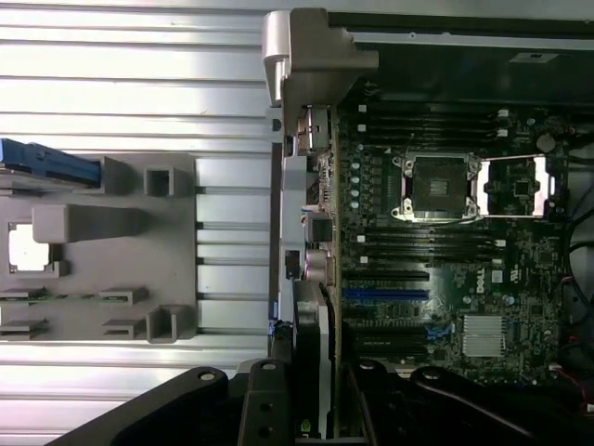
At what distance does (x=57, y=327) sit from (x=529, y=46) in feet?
1.675

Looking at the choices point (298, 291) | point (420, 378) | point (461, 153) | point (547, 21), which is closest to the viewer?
point (420, 378)

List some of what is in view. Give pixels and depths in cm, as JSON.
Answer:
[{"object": "chip", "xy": [28, 249], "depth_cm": 38.7}, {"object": "grey holder", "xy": [122, 252], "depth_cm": 40.5}, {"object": "motherboard", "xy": [483, 269], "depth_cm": 39.5}, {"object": "processor socket", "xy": [436, 186], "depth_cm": 39.0}, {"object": "gpu", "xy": [311, 345], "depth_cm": 12.1}]

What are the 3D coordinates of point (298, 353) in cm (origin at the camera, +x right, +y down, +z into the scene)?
(0.1, 4.2, 12.1)

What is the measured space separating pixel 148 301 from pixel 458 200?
35.8cm

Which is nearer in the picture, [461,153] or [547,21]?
[547,21]

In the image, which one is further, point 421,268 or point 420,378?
point 421,268

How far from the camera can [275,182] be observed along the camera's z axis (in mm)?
392

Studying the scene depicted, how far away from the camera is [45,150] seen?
0.938 feet

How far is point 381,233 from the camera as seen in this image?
39.1cm

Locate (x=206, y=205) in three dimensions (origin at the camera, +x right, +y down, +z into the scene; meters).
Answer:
(-0.101, -0.024, 0.411)

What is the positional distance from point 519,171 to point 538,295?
0.452 ft

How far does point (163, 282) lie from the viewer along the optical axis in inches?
16.00

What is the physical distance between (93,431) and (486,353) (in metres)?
0.412

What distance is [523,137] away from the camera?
1.283 feet

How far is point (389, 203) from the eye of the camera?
0.391 m

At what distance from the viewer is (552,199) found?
39.2 centimetres

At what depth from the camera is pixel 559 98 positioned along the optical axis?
0.372 meters
